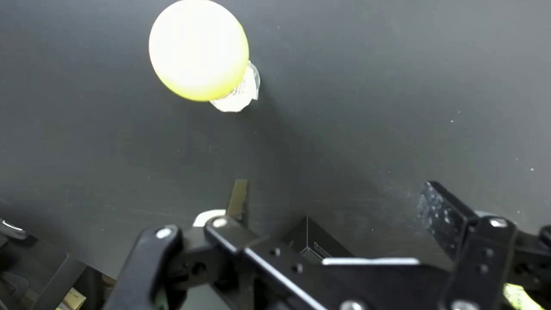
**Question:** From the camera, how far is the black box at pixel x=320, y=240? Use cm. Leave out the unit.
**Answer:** 40.9

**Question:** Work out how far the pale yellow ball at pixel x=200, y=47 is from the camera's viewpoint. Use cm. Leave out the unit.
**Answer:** 22.3

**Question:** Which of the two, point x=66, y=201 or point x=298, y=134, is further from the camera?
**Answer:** point x=66, y=201

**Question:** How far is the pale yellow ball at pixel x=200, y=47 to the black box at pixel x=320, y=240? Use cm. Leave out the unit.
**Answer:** 28.5

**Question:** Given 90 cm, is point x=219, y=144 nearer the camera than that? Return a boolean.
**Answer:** true

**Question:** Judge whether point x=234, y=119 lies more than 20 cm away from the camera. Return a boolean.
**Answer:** true

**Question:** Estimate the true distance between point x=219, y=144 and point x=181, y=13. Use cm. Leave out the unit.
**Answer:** 21.7

